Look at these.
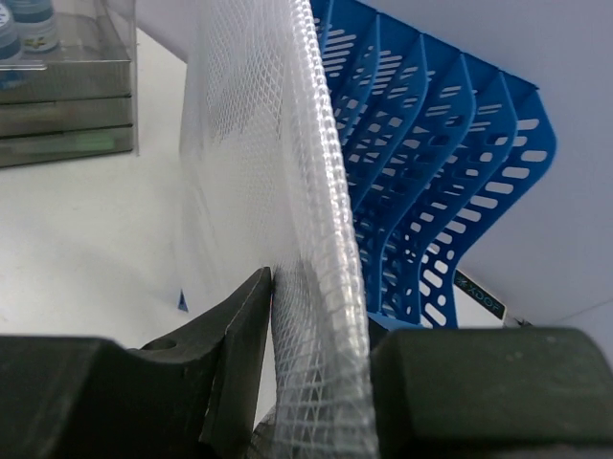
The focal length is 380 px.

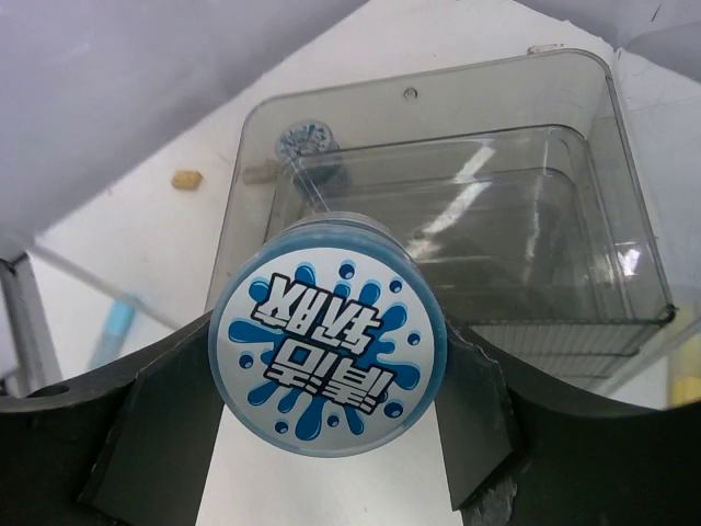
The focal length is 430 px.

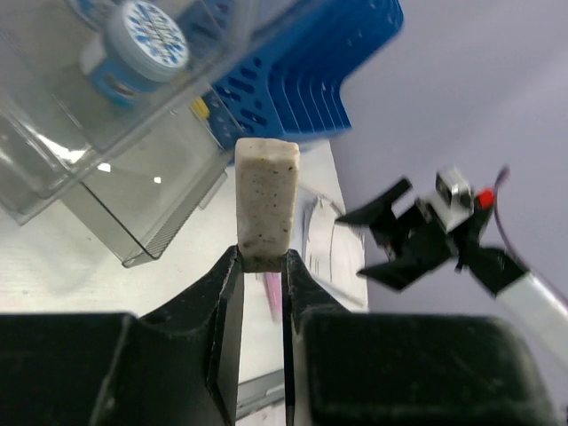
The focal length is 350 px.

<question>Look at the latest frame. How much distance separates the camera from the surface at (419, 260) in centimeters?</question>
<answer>46.4 cm.</answer>
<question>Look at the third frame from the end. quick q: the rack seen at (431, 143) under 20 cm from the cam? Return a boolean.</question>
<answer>False</answer>
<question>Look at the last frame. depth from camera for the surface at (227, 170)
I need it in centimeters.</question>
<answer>58.8 cm.</answer>
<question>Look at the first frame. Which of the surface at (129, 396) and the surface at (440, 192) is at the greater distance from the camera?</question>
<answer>The surface at (440, 192).</answer>
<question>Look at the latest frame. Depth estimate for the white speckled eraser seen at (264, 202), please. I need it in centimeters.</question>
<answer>12.0 cm.</answer>
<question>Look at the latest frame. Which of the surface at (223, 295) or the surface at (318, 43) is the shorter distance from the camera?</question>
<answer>The surface at (223, 295).</answer>
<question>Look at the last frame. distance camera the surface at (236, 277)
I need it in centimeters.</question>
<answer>11.1 cm.</answer>
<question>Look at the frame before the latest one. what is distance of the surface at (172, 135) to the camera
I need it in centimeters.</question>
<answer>61.0 cm.</answer>
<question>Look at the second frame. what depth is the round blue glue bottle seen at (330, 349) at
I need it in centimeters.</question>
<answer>11.0 cm.</answer>
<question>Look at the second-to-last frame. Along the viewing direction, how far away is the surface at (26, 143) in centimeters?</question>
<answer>51.5 cm.</answer>
